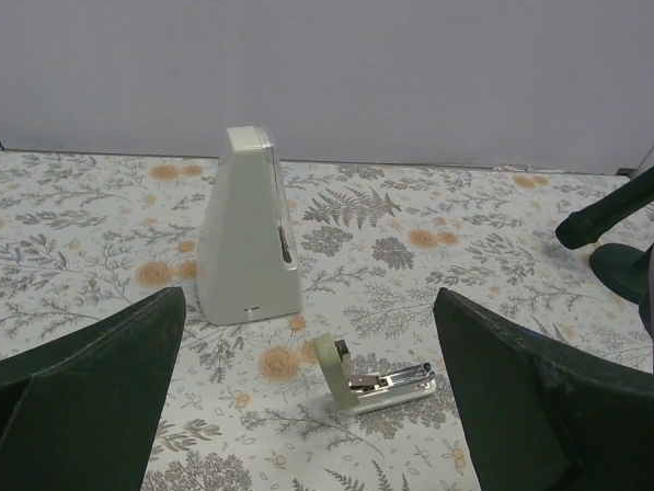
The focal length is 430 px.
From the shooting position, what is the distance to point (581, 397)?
71 mm

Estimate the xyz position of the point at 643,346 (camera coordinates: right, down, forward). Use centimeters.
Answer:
(38.8, 12.4, 53.1)

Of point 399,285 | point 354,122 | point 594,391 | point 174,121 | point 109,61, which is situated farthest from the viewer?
point 354,122

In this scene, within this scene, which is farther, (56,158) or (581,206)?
(581,206)

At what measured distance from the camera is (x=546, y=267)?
60.9cm

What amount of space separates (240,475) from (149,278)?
239 millimetres

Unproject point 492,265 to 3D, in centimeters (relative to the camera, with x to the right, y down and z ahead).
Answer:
(22.7, 2.8, 59.4)

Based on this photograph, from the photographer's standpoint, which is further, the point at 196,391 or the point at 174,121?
the point at 174,121

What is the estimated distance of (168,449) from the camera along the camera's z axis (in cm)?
35.4

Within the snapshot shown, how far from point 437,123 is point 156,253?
50.3 cm

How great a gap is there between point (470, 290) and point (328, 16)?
16.37 inches

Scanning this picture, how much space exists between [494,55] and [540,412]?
70.7cm

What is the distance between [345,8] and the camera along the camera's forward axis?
0.586 m

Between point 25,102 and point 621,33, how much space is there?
2.967 ft

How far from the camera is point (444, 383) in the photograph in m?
0.448

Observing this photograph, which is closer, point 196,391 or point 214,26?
point 196,391

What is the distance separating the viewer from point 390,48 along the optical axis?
0.635 metres

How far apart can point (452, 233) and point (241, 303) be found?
1.120ft

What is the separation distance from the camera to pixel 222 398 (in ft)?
1.297

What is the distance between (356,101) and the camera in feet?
2.237

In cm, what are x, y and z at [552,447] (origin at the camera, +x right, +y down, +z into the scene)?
(4.1, 3.7, 7.9)

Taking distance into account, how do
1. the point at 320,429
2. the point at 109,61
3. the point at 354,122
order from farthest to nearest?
the point at 354,122 → the point at 109,61 → the point at 320,429

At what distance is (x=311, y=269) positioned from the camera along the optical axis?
53.4cm
